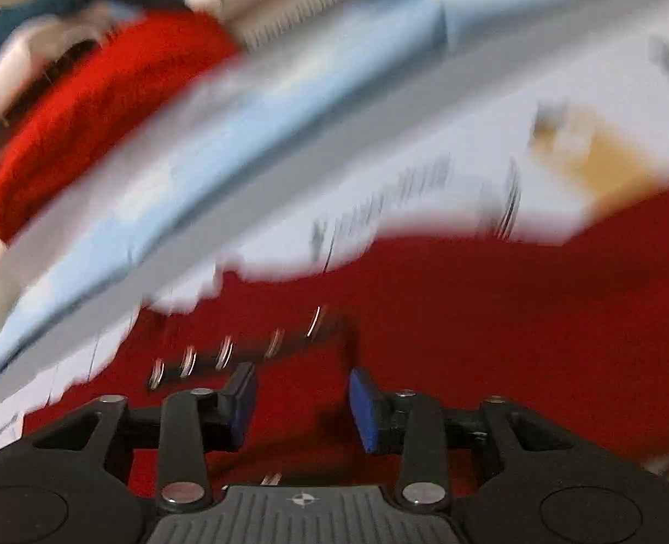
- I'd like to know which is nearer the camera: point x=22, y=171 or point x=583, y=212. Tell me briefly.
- Should be point x=583, y=212.
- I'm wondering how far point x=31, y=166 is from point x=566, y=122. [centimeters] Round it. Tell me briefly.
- Looks like 78 cm.
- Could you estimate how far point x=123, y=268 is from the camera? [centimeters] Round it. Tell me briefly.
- Point x=123, y=268 sits about 53 cm away.
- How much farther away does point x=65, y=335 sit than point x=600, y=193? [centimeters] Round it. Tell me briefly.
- 30 cm.
